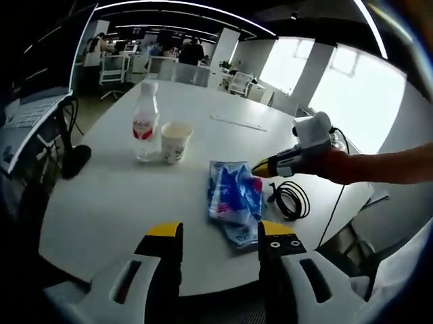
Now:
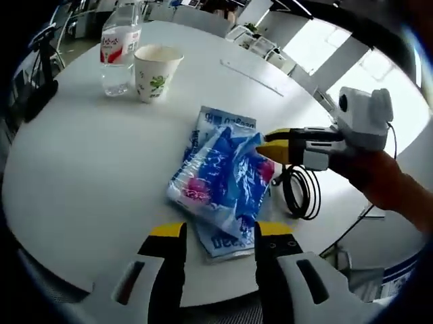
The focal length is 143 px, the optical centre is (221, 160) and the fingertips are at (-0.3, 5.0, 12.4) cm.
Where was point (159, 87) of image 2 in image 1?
[180, 153]
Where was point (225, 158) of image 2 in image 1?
[230, 187]
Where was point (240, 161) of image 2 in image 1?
[239, 186]
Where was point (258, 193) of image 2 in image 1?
[257, 200]
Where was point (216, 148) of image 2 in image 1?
[223, 183]
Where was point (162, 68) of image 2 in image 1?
[183, 141]
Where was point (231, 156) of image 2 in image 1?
[234, 184]
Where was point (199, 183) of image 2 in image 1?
[223, 205]
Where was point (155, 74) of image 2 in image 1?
[178, 146]
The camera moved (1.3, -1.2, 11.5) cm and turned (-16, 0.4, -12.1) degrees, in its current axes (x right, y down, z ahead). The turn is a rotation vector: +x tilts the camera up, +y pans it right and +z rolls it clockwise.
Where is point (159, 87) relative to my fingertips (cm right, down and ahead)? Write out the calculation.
Match in image 1: (180, 153)
Lens distortion: too large to triangulate
Depth ≈ 17.3 cm
Right of the camera ≈ -8.9 cm
Down from the camera ≈ -10.6 cm
From the fingertips = (right, down, depth) - fingertips = (-8.9, -10.6, 17.3) - (-0.3, 5.0, 12.4) = (-8.6, -15.6, 4.9) cm
Between the fingers? no
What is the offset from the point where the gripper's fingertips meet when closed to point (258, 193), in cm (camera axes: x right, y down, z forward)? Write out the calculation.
Match in image 1: (257, 200)
Lens distortion: too large to triangulate
Depth ≈ 17.6 cm
Right of the camera ≈ 4.8 cm
Down from the camera ≈ 4.2 cm
From the fingertips = (right, down, depth) - fingertips = (4.8, 4.2, 17.6) - (-0.3, 5.0, 12.4) = (5.1, -0.8, 5.2) cm
Between the fingers? no
